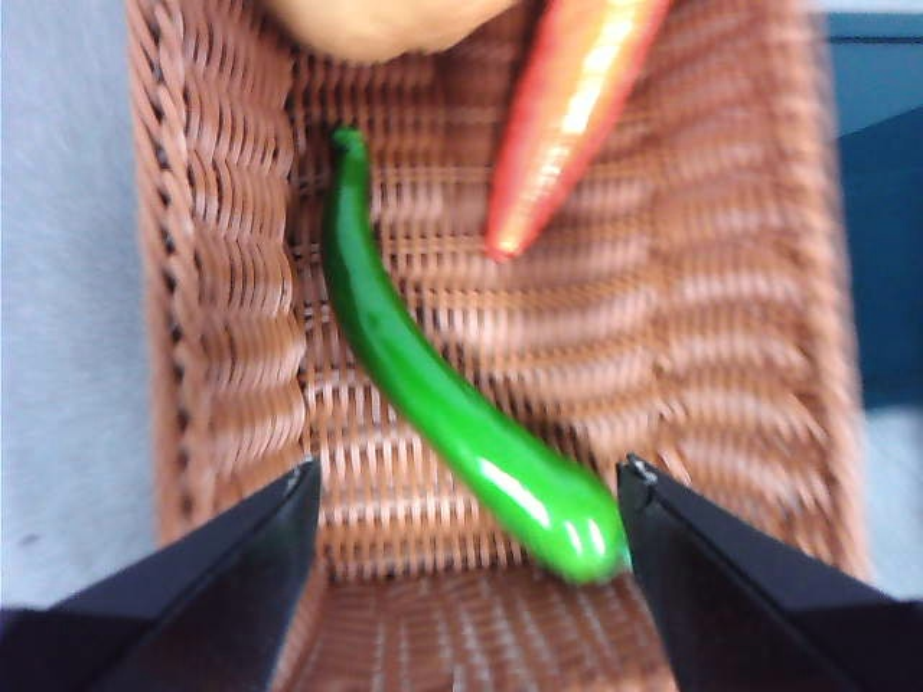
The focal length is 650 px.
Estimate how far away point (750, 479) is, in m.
0.212
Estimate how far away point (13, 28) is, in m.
0.211
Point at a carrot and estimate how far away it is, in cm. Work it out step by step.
Pixel: (570, 121)
Edges: (514, 97), (605, 139)
Size in the image = sqrt((605 - 514)^2 + (139 - 97)^2) = 100 px
Physical size: about 3.3 cm
Distance = focal length * physical size / size in the image = 650 * 3.3 / 100 = 21.4 cm
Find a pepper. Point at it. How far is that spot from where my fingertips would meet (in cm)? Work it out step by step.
Where the fingertips would meet: at (471, 478), depth: about 13.3 cm
Pepper: at (449, 397), depth: about 19.7 cm
Ahead = object depth - fingertip depth = 19.7 - 13.3 = 6.4 cm
Right of the fingertips: about -0.7 cm
Down from the fingertips: about -1.2 cm
Distance = sqrt(ahead^2 + right^2 + down^2) = sqrt(6.4^2 + (-0.7)^2 + (-1.2)^2) = 6.5 cm
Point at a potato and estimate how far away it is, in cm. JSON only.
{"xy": [382, 22], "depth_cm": 18.6}
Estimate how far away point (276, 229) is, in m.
0.199
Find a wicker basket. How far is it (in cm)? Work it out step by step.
Pixel: (218, 362)
Edges: (152, 357), (849, 325)
Size in the image = sqrt((849 - 152)^2 + (357 - 325)^2) = 698 px
Physical size: about 18.8 cm
Distance = focal length * physical size / size in the image = 650 * 18.8 / 698 = 17.5 cm
